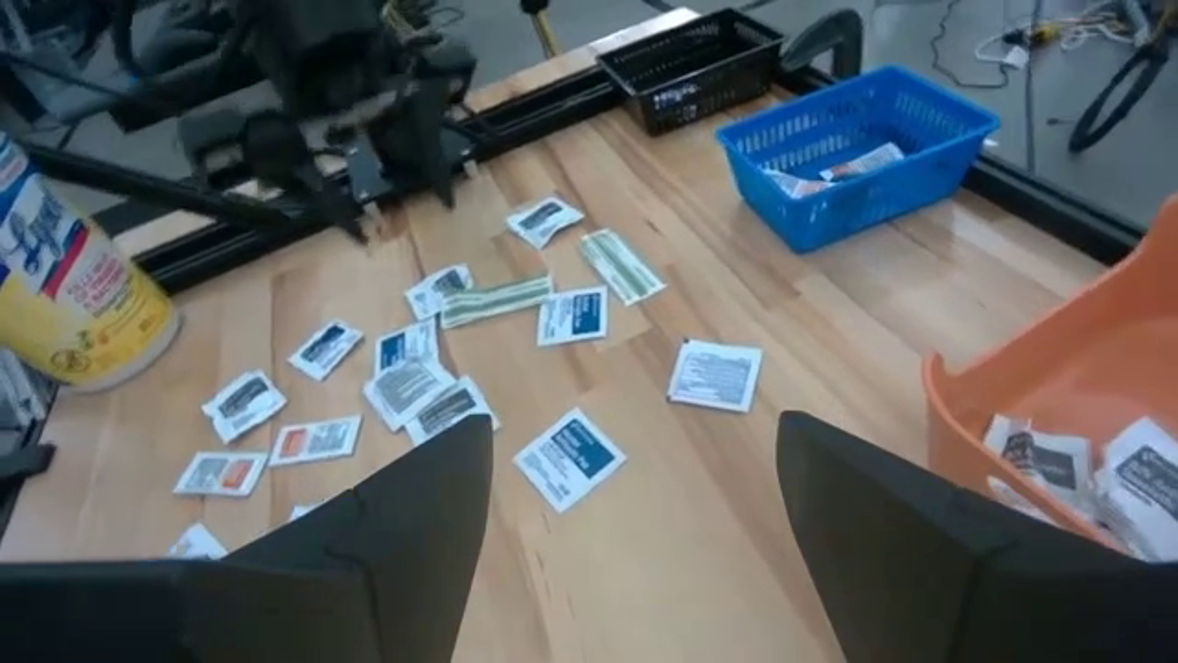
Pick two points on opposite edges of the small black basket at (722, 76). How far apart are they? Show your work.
True span ≈ 16.1 cm
Opposite edges: (628, 95), (784, 37)
Span in the image = sqrt((784 - 628)^2 + (95 - 37)^2) = 166 px
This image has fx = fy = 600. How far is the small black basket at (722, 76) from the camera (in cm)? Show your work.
Distance from the camera = focal length * true span / span in the image = 600 * 16.1 / 166 = 58.2 cm
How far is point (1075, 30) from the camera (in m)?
2.012
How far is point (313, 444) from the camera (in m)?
0.401
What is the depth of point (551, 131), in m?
0.621
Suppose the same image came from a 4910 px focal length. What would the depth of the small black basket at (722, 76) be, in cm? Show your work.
Distance from the camera = focal length * true span / span in the image = 4910 * 16.1 / 166 = 476.2 cm
